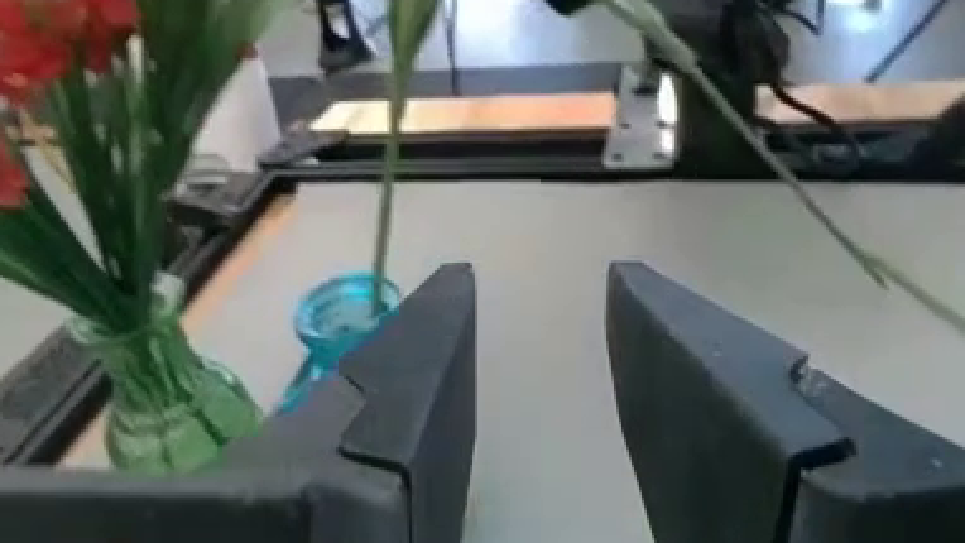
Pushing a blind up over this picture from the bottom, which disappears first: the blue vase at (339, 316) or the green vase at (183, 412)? the green vase
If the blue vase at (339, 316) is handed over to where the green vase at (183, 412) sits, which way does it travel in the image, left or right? left
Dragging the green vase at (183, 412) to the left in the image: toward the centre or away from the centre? away from the centre
